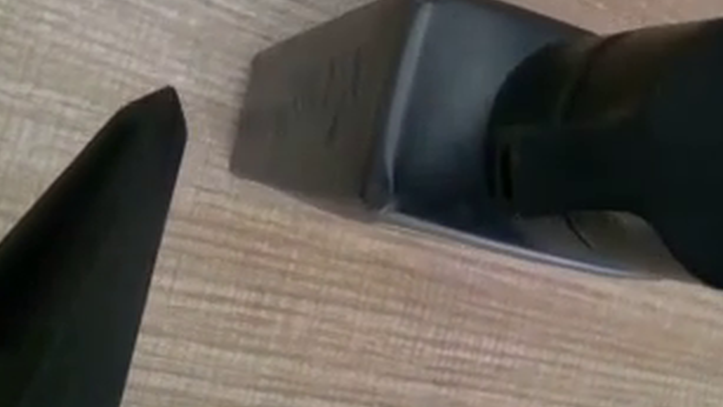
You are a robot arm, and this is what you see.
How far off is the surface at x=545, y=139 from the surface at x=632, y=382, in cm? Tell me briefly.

Straight line: 16.9 centimetres.

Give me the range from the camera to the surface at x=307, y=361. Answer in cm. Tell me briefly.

20.0 centimetres from the camera.

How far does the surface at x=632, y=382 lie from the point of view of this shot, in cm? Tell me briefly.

23.6 centimetres or so.

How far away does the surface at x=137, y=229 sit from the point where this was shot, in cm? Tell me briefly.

Roughly 10.3 centimetres.

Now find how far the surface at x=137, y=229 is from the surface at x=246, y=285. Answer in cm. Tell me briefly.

It comes to 9.1 centimetres.

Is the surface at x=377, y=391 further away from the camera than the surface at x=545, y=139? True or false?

true

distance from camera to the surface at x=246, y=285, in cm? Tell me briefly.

About 19.3 centimetres.

